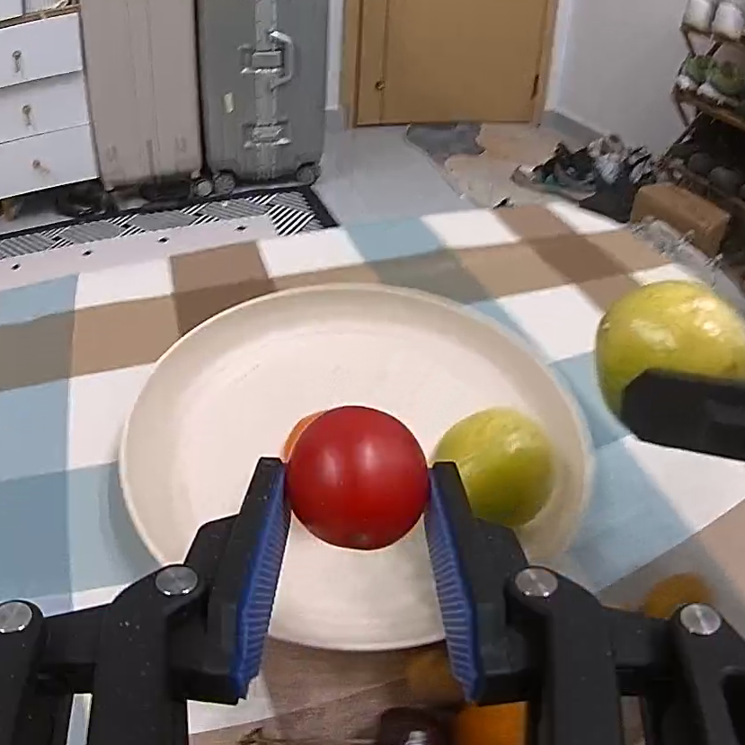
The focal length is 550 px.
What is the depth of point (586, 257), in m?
0.500
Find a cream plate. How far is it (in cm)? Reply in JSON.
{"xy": [228, 391], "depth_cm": 32.6}
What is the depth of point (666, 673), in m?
0.059
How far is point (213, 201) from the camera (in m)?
1.749
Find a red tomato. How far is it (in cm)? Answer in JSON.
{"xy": [359, 484], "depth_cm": 11.4}
